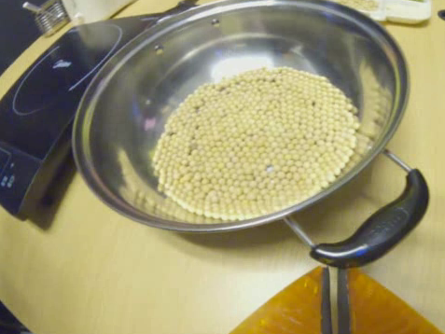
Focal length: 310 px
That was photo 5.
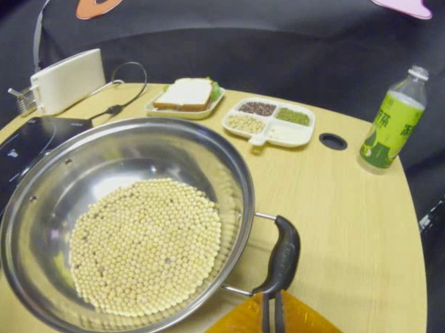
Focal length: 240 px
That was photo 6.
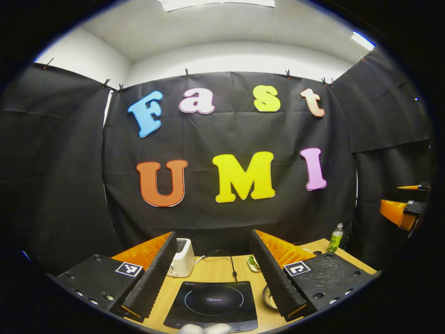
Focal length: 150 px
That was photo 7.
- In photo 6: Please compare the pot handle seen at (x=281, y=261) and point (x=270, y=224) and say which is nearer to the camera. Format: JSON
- {"value": "pot handle seen at (x=281, y=261)"}
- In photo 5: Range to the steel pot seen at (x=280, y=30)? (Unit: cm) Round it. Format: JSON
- {"value_cm": 29}
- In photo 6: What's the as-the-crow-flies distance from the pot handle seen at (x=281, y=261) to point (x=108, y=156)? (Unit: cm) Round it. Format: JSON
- {"value_cm": 27}
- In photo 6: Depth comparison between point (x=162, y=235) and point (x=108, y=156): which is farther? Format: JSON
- {"value": "point (x=108, y=156)"}
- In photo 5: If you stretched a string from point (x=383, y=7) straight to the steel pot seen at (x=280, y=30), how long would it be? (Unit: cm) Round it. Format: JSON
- {"value_cm": 21}
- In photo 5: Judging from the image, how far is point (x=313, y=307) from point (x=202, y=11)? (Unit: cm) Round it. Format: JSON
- {"value_cm": 33}
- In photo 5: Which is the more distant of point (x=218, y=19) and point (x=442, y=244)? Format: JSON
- {"value": "point (x=218, y=19)"}
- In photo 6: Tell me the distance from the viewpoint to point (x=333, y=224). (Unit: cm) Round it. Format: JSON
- {"value_cm": 26}
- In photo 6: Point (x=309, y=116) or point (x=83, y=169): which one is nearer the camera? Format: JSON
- {"value": "point (x=83, y=169)"}
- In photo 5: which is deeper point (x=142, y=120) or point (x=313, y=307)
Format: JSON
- {"value": "point (x=142, y=120)"}
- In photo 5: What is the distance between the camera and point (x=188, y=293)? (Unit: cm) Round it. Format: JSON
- {"value_cm": 21}
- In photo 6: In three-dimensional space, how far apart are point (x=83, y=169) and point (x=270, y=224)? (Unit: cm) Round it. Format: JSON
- {"value_cm": 26}
